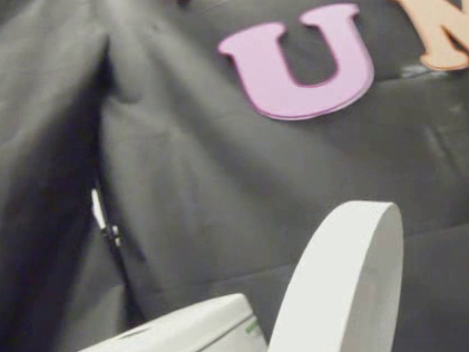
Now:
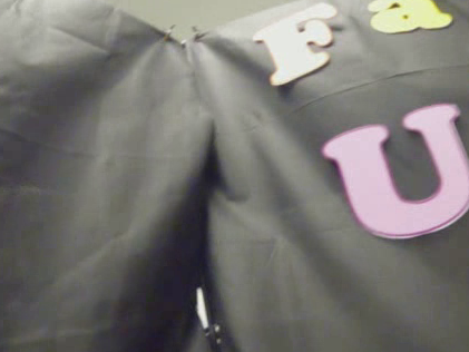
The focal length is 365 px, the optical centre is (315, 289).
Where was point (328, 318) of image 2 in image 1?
[224, 204]
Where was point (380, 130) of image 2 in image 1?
[277, 27]
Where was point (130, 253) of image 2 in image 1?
[22, 157]
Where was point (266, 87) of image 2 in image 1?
[165, 2]
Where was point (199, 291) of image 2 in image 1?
[94, 192]
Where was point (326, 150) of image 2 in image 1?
[222, 47]
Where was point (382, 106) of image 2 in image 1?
[281, 7]
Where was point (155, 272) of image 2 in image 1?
[44, 171]
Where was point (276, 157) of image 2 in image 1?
[171, 59]
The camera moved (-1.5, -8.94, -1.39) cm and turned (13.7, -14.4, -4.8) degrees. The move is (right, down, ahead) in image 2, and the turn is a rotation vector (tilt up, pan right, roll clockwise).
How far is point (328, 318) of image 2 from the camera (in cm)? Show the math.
Same point in image 1: (224, 204)
Lens distortion: too large to triangulate
Depth by eye ≈ 70.4 cm
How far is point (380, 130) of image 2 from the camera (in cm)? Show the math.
Same point in image 1: (277, 27)
Lens distortion: too large to triangulate
Depth by eye ≈ 70.1 cm
